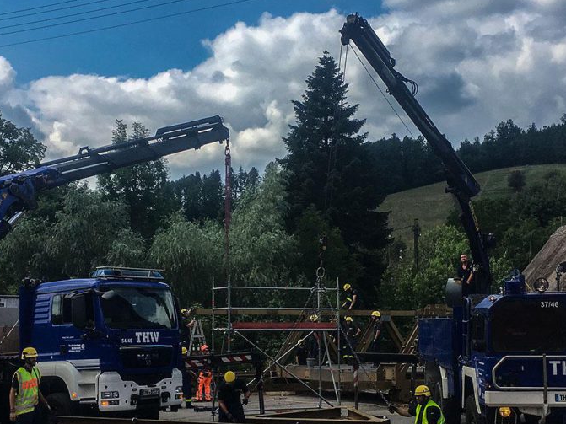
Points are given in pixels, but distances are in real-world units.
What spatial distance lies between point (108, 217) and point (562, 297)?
104ft

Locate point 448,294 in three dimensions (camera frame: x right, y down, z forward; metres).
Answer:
(2.83, 1.41, 15.17)

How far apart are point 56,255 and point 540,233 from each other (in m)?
48.8

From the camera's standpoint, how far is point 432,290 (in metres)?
61.6

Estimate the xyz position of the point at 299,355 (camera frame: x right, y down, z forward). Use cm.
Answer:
(50, 427, 2642)

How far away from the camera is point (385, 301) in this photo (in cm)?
5649

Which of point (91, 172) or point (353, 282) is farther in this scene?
point (353, 282)

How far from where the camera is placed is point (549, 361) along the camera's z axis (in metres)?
12.0

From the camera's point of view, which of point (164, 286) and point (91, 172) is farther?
point (91, 172)

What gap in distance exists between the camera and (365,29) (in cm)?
1890

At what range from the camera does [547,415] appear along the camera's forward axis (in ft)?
39.5

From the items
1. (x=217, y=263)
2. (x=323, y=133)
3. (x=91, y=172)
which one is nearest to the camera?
(x=91, y=172)

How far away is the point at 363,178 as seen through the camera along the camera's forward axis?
6259 cm

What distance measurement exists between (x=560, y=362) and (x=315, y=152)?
5192 cm

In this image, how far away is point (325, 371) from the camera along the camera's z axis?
22.8 m

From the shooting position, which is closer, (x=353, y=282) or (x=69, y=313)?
(x=69, y=313)

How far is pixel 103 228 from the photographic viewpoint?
1636 inches

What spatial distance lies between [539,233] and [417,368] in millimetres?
58307

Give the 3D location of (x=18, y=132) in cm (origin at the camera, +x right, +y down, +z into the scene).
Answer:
(-1705, -510, 5769)

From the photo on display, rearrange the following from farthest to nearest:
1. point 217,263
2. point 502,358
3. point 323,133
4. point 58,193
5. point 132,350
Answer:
point 323,133 > point 58,193 > point 217,263 > point 132,350 > point 502,358

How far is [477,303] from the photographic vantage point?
14137 mm

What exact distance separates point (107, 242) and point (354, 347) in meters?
20.5

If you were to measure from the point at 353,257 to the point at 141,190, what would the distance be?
1345cm
